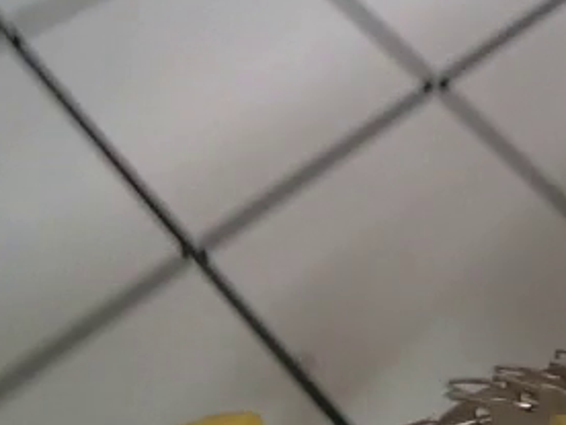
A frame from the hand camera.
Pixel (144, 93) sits 26.3 cm from the camera.
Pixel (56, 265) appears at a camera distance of 23.5 cm.
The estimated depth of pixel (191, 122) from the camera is 25.9 cm.
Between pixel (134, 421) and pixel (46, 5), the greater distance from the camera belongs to pixel (46, 5).
